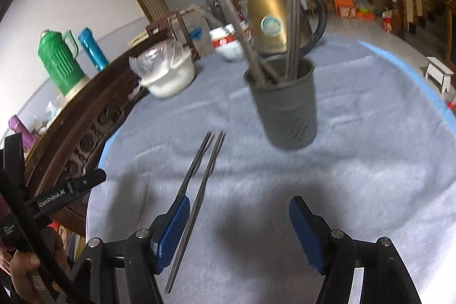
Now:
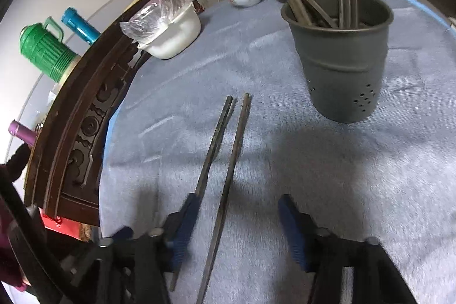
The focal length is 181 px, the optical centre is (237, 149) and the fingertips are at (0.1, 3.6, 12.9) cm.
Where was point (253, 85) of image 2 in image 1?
[228, 125]
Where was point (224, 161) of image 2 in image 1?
[200, 177]
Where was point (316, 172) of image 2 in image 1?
[264, 184]
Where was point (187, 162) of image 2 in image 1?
[172, 178]
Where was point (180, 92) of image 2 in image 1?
[172, 127]
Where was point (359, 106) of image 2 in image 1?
[295, 136]
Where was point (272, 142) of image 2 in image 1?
[235, 164]
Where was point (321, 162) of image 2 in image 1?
[267, 176]
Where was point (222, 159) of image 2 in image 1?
[198, 175]
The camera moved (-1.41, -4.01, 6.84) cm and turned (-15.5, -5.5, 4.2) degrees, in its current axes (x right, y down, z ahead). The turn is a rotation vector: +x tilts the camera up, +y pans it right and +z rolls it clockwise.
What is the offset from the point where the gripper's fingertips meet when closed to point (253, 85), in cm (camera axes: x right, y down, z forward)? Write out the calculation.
Match in image 1: (228, 125)
Lens distortion: too large to triangulate
Estimated depth ≈ 21.8 cm
Right of the camera ≈ 2.1 cm
Down from the camera ≈ -8.1 cm
From the fingertips = (right, down, depth) − fingertips = (2.1, -8.1, 21.8) − (0.1, 3.6, 12.9) = (2.0, -11.7, 8.9) cm
Between the fingers? no
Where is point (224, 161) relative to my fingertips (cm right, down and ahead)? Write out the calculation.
Match in image 1: (200, 177)
Lens distortion: small
With the camera's turn undone = (200, 177) rotated by (15.5, 5.5, -4.2) degrees = (218, 130)
Disparity in y = 130 − 161 = -31 px
Pixels from centre = 130 − 149 = -19 px
Depth = (focal length × move down − pixels from centre × move ahead) / disparity = (181 × (-4.01) − (-19) × 6.84) / (-31) = (-725.81 − (-129.96)) / (-31) = -595.85 / (-31) = 19.2 cm
Right of the camera = (x − centre x) × depth / focal length = (224 − 237) × 19.2 / 181 = -1.4 cm
Down from the camera = (y − centre y) × depth / focal length = (161 − 149) × 19.2 / 181 = 1.3 cm
From the fingertips = (right, down, depth) − fingertips = (-1.4, 1.3, 19.2) − (0.1, 3.6, 12.9) = (-1.5, -2.3, 6.3) cm
Between the fingers? no
